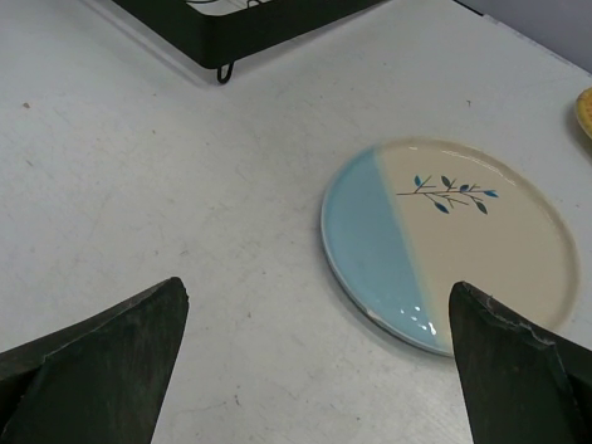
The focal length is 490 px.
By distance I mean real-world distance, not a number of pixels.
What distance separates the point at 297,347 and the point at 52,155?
244mm

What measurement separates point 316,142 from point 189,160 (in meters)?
0.110

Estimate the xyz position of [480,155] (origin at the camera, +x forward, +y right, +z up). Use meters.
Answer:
(0.435, 0.167, 0.060)

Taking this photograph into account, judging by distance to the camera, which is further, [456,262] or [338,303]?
[456,262]

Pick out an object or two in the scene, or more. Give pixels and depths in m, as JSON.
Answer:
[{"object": "cream-blue plate", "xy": [450, 237], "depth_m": 0.380}]

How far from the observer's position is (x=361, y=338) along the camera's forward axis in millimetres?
328

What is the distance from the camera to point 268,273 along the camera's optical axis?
0.352m

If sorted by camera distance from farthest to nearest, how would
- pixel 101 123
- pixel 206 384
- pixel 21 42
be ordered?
pixel 21 42, pixel 101 123, pixel 206 384

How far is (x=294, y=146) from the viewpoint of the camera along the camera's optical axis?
43.3 centimetres

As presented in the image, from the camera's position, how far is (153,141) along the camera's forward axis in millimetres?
418

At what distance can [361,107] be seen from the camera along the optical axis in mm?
476

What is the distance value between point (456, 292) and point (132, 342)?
0.089 m

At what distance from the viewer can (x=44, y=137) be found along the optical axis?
408mm

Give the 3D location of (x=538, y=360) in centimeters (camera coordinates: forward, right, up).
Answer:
(8.3, 4.3, -2.4)

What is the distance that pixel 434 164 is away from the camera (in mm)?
427

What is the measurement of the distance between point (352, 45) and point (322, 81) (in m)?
0.076

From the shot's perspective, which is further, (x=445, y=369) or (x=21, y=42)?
(x=21, y=42)

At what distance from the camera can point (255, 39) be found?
0.463 m
